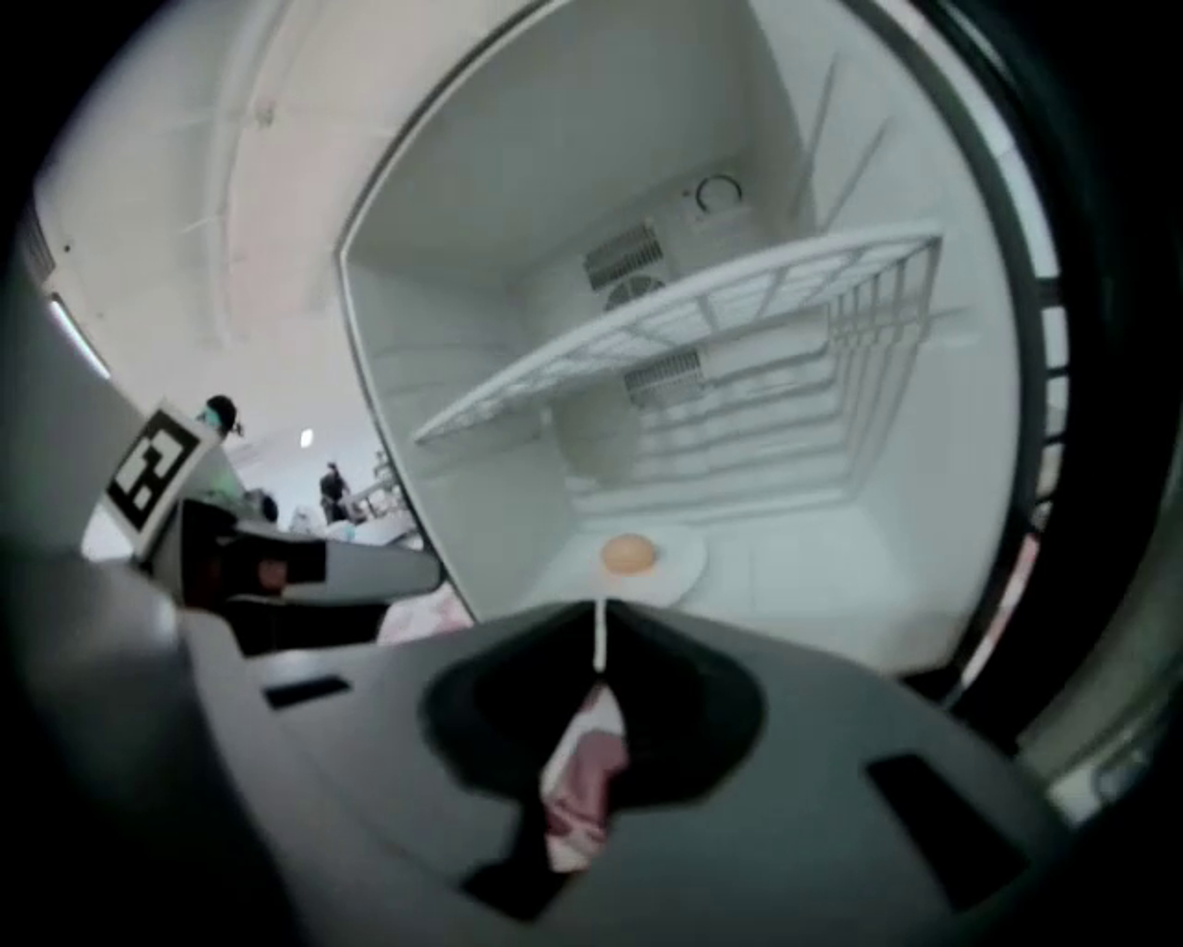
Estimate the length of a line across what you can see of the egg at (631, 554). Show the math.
Actual size ≈ 5.6 cm
Opposite edges: (601, 554), (657, 554)
Apparent size = 657 - 601 = 56 px
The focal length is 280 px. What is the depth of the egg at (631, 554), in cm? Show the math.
Distance from the camera = focal length × actual size / apparent size = 280 × 5.6 / 56 = 28.0 cm
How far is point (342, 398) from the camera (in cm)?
314.9
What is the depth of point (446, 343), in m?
0.258
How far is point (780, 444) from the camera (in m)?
0.261
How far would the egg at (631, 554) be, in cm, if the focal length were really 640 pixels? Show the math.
Distance from the camera = focal length × actual size / apparent size = 640 × 5.6 / 56 = 64.0 cm
